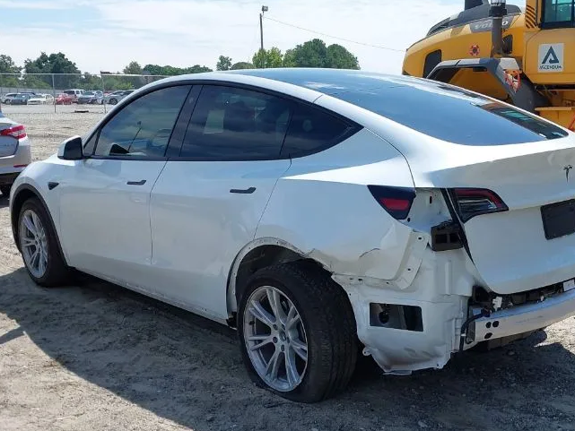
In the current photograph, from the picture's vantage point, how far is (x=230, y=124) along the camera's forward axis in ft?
14.7

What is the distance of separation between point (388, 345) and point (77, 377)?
6.46 ft

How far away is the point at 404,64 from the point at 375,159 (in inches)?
335

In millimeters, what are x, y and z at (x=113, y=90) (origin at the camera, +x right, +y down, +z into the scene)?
(-9259, -6639, 39874)

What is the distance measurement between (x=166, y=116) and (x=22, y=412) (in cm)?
206

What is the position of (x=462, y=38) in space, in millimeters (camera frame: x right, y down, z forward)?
(2437, -2461, 10210)

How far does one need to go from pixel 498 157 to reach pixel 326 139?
91 cm

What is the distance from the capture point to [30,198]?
628cm

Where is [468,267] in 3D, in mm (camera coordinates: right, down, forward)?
(840, 241, 3373)

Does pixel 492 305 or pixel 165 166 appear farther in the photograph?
pixel 165 166

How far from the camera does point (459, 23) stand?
35.4 ft

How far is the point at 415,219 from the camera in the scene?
334 centimetres

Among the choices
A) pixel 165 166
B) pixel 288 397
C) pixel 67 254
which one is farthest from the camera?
pixel 67 254

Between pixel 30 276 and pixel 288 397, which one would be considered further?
pixel 30 276

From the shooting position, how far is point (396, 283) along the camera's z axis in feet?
11.3

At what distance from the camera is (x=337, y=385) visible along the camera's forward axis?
378 cm

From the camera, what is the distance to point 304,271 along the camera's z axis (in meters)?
3.81

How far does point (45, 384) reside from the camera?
4.30m

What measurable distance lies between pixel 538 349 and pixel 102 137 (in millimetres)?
3392

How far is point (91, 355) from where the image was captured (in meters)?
4.75

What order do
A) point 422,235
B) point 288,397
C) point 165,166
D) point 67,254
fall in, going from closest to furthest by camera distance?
point 422,235
point 288,397
point 165,166
point 67,254

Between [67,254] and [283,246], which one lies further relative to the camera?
[67,254]

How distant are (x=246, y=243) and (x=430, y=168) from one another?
1.15 m
